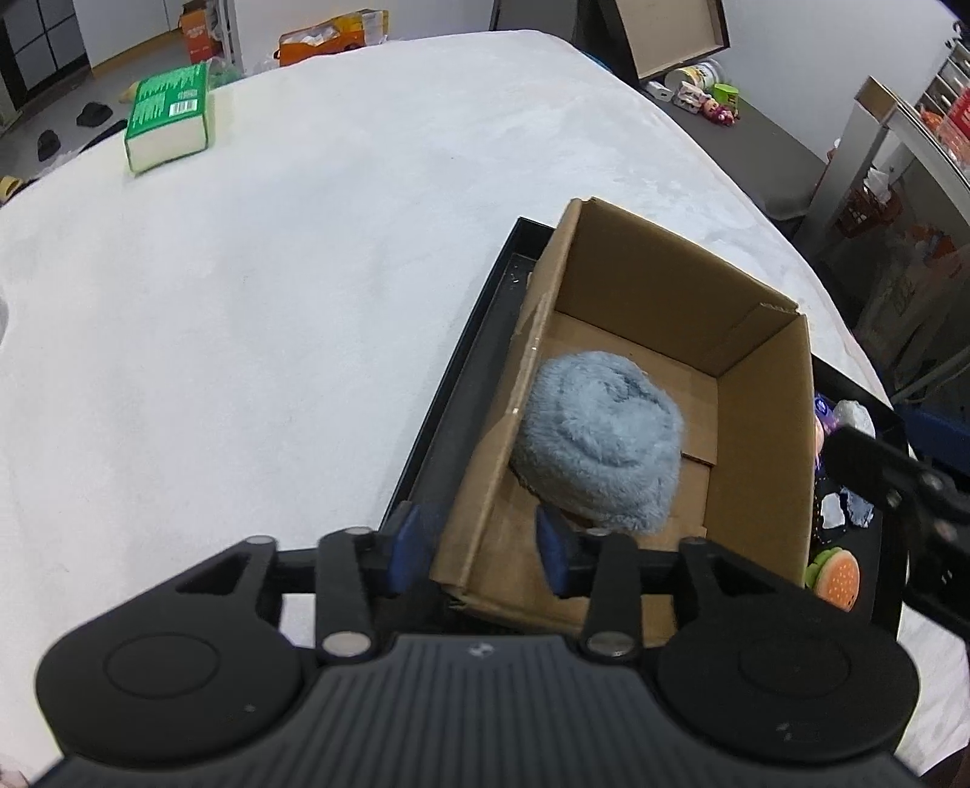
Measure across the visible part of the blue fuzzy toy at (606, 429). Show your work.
Physical span ≈ 8.0 cm
Edge pixels: (580, 515), (628, 359)
Apparent span = √((628 − 580)² + (515 − 359)²) = 163 px
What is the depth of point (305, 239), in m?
0.303
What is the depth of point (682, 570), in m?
0.086
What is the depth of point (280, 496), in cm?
22.4
